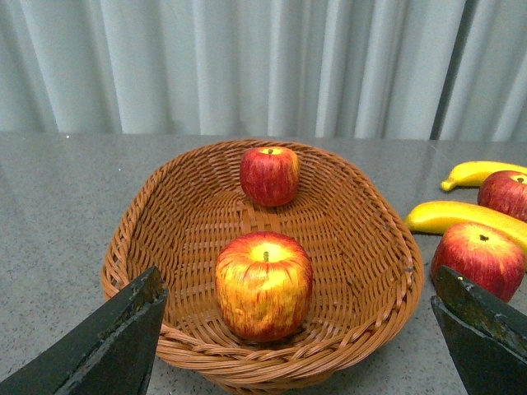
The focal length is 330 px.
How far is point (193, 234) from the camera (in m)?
0.355
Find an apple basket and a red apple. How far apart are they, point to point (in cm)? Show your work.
Apple basket: at (191, 207), depth ≈ 39.2 cm
Red apple: at (269, 169), depth ≈ 35.7 cm
Difference in the image plane ≈ 10.2 cm
Depth difference = 39.2 − 35.7 = 3.5 cm
Total distance = √(difference in the image plane² + depth difference²) = √(10.2² + 3.5²) = 10.8 cm
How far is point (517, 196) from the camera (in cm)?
36.3
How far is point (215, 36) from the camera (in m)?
0.598
